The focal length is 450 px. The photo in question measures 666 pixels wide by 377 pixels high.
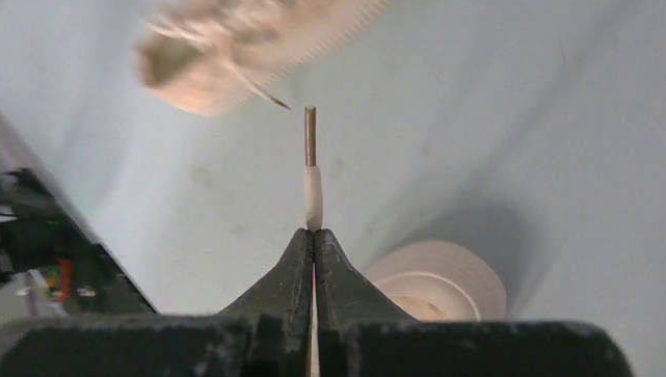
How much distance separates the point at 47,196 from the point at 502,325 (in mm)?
619

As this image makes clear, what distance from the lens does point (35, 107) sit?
53.2cm

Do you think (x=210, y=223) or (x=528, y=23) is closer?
(x=528, y=23)

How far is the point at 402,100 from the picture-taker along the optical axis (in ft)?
1.105

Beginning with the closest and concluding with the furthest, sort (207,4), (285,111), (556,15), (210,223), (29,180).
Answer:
(556,15), (207,4), (285,111), (210,223), (29,180)

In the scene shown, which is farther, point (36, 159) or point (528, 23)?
point (36, 159)

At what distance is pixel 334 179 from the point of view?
14.56 inches

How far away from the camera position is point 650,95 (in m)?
0.273

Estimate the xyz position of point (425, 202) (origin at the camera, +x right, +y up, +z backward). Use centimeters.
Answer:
(6.9, -1.0, -34.0)

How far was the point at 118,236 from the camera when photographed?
19.48 inches

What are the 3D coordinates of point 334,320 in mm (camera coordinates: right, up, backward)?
(0, -22, -75)

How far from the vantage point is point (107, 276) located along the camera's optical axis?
505 mm

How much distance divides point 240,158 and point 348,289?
0.332m

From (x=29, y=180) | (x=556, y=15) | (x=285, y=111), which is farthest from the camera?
(x=29, y=180)

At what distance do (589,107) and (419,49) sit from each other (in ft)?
0.389

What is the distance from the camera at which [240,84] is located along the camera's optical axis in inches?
13.89

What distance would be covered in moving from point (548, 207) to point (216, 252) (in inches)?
11.54

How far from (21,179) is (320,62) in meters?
0.429

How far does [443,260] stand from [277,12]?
7.95 inches

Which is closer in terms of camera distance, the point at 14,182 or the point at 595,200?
the point at 595,200

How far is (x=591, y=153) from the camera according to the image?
29.0cm

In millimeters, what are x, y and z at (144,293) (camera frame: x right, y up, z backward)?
(-208, -116, -487)

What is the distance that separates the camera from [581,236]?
0.298 metres
